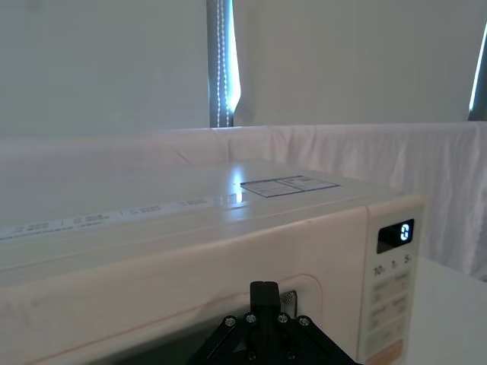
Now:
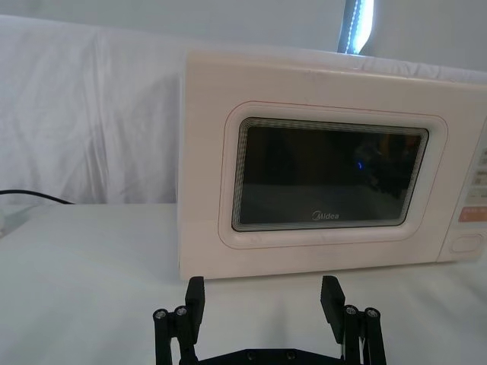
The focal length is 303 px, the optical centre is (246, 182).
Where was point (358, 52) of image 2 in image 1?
[233, 113]
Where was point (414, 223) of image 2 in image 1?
out of view
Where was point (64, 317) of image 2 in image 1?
out of view
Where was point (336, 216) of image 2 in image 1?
out of view
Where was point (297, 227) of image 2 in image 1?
out of view
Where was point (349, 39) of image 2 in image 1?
[219, 100]
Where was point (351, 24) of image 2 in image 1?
[219, 85]
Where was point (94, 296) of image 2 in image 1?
out of view
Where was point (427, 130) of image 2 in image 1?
[291, 295]
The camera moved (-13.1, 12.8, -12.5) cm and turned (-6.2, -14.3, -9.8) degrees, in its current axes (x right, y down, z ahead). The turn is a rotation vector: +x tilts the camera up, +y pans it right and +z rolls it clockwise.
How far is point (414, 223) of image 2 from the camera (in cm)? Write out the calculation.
In image 1: out of view, so can't triangulate
Estimated depth ≈ 38.5 cm
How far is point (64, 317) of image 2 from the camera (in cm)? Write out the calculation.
In image 1: out of view, so can't triangulate
Estimated depth ≈ 28.6 cm
